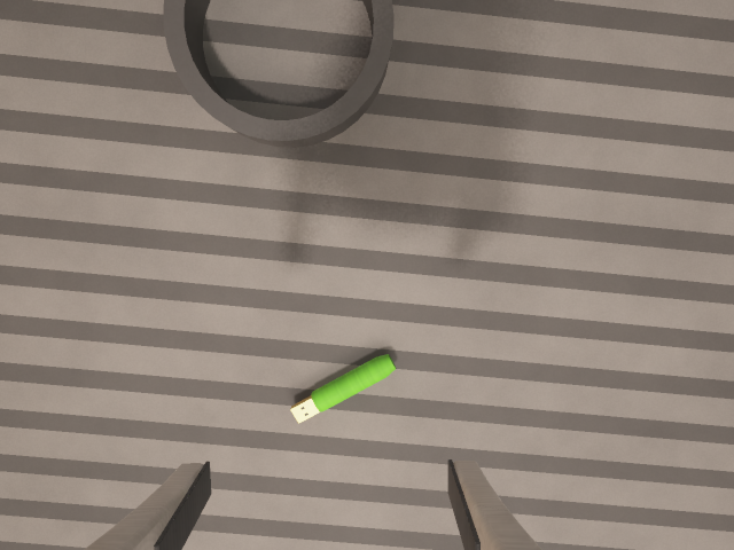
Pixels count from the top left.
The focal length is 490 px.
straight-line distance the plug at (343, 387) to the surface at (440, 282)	68 millimetres.
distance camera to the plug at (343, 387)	233 millimetres.
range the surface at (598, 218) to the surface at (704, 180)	53 millimetres.
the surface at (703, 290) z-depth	240 millimetres.
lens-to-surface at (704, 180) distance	233 millimetres.
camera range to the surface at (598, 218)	235 millimetres.
